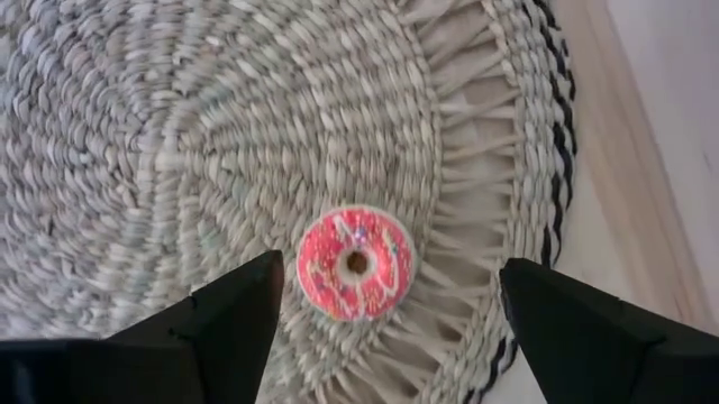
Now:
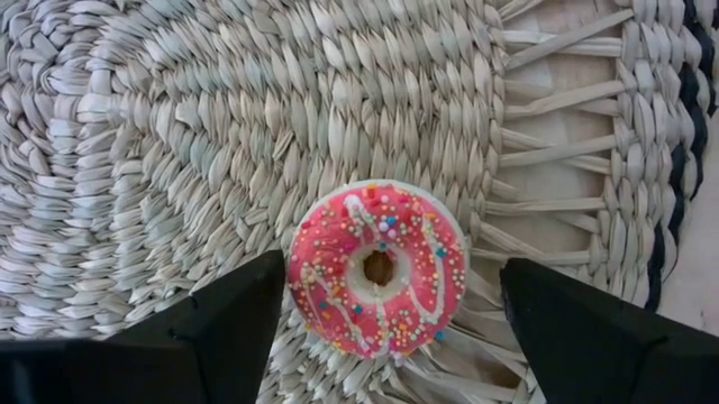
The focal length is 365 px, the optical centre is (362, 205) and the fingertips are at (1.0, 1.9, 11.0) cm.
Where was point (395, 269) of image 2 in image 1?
[368, 262]
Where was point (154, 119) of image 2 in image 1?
[207, 167]
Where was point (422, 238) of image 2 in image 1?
[383, 242]
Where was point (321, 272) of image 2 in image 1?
[319, 266]
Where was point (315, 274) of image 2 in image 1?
[315, 267]
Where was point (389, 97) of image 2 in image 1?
[365, 149]
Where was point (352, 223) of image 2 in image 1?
[338, 234]
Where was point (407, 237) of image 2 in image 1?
[373, 241]
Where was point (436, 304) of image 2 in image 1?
[393, 283]
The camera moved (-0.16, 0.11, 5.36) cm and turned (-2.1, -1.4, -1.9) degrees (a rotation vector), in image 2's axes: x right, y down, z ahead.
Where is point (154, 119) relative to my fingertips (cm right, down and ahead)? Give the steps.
In image 1: (207, 167)
Lens distortion: small
Corrected for the turn = (207, 167) rotated by (2.1, 1.4, 1.9) degrees = (218, 149)
Disparity in x = 218 - 154 = 64 px
Pixels from centre = 218 - 362 = -144 px
Depth = (focal length × move right - pixels from centre × move ahead) / disparity = (365 × (-0.16) - (-144) × 5.36) / 64 = (-58.4 - (-771.84)) / 64 = 713.44 / 64 = 11.1 cm
Right of the camera = (x - centre x) × depth / focal length = (154 - 362) × 11.1 / 365 = -6.3 cm
Down from the camera = (y - centre y) × depth / focal length = (119 - 205) × 11.1 / 365 = -2.6 cm
From the fingertips = (right, down, depth) - fingertips = (-6.3, -2.6, 11.1) - (1.0, 1.9, 11.0) = (-7.3, -4.5, 0.1) cm
Would the fingertips close on that exact spot? no
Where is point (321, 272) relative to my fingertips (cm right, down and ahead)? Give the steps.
In image 1: (319, 266)
Lens distortion: small
Corrected for the turn = (319, 266) rotated by (2.1, 1.4, 1.9) degrees = (326, 251)
Disparity in y = 251 - 272 = -21 px
Pixels from centre = 251 - 205 = 46 px
Depth = (focal length × move down - pixels from centre × move ahead) / disparity = (365 × 0.11 - 46 × 5.36) / (-21) = (40.15 - 246.56) / (-21) = -206.41 / (-21) = 9.8 cm
Right of the camera = (x - centre x) × depth / focal length = (321 - 362) × 9.8 / 365 = -1.1 cm
Down from the camera = (y - centre y) × depth / focal length = (272 - 205) × 9.8 / 365 = 1.8 cm
From the fingertips = (right, down, depth) - fingertips = (-1.1, 1.8, 9.8) - (1.0, 1.9, 11.0) = (-2.1, -0.1, -1.2) cm
Would the fingertips close on that exact spot? maybe
